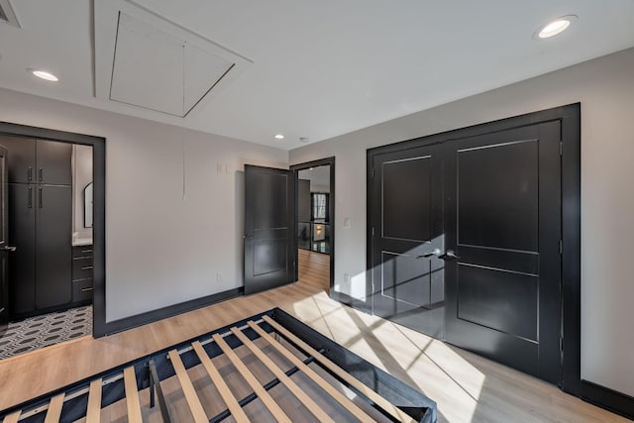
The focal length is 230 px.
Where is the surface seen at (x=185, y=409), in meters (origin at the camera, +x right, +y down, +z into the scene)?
(-0.88, 1.32, 1.54)

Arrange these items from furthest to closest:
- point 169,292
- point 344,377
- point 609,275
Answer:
1. point 169,292
2. point 609,275
3. point 344,377

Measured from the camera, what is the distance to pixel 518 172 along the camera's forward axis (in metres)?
1.91

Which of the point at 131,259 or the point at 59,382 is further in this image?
the point at 131,259

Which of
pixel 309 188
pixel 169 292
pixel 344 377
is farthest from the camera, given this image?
pixel 309 188

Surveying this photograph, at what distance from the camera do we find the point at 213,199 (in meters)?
3.29

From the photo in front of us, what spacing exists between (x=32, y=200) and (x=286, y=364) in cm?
360

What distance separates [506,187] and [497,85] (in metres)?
0.88

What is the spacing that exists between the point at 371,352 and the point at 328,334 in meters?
0.50

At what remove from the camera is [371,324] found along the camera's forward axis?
8.75ft

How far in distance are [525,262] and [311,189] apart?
6.75 metres

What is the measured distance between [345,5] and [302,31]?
293 millimetres

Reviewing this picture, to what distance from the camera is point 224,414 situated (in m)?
1.16

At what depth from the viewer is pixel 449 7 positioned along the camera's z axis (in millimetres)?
1216

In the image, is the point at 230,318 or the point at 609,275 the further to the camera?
the point at 230,318

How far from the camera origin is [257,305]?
125 inches

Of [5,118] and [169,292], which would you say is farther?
[169,292]

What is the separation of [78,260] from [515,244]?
16.5 feet

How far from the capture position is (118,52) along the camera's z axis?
1.56 meters

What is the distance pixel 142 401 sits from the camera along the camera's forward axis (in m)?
1.59

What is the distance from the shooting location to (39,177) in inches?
112

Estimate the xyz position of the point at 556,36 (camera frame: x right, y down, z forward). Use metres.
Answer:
(1.47, -1.07, 1.42)

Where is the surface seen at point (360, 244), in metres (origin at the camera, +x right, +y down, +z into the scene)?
(0.58, 0.44, 3.08)
